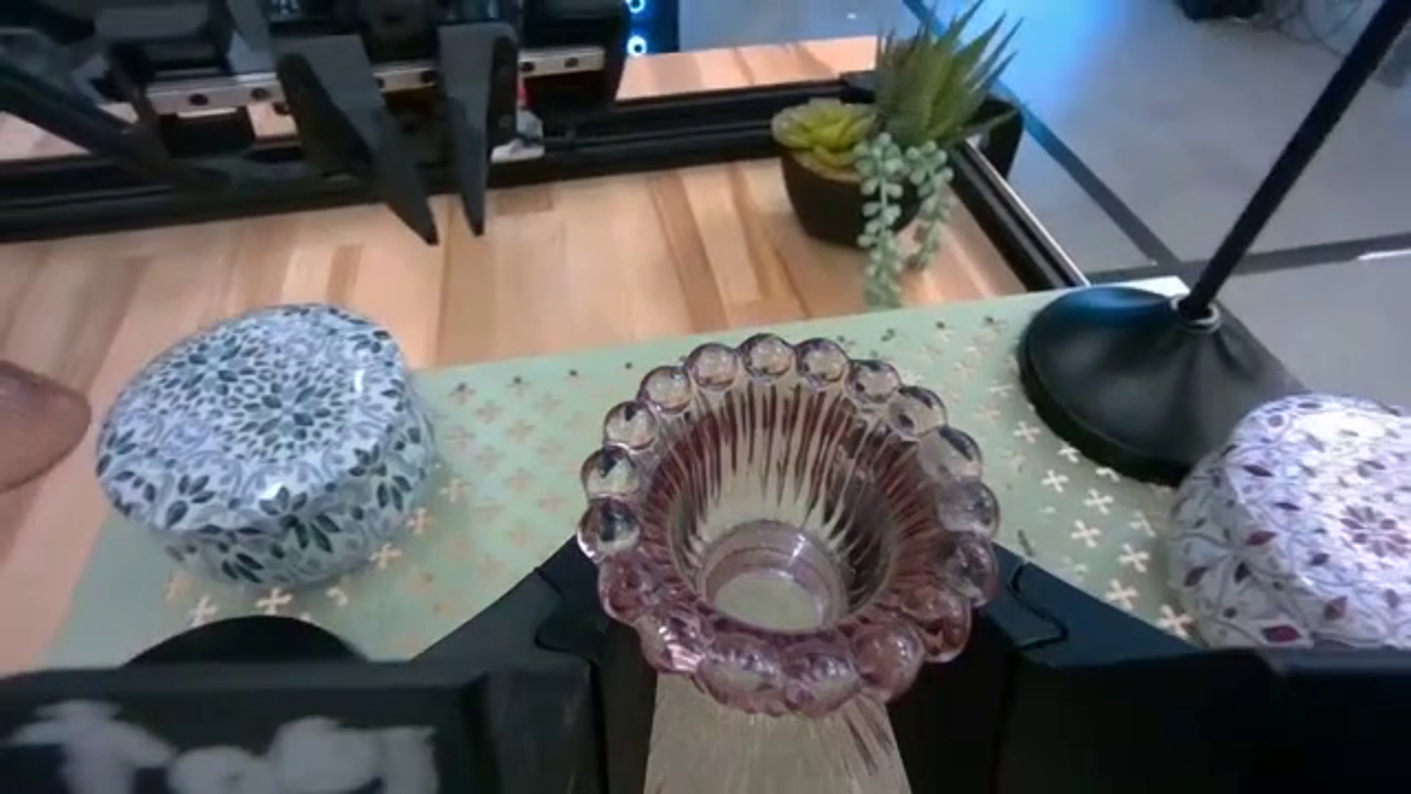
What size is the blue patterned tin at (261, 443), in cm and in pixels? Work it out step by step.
Actual size ≈ 6.3 cm
Endpoints: (211, 327), (321, 580)
Apparent size = √((321 - 211)² + (580 - 327)²) = 276 px
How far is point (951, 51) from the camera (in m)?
0.39
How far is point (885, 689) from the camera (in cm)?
6.4
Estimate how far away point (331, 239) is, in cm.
47.2
